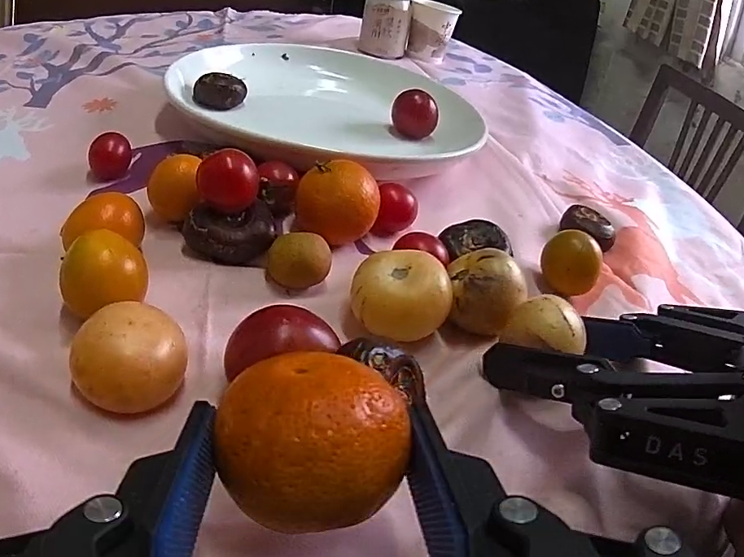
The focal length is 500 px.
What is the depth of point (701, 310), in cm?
18.3
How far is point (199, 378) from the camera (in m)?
0.186
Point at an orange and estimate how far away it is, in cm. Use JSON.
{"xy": [314, 441], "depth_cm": 9.8}
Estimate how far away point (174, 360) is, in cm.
16.9
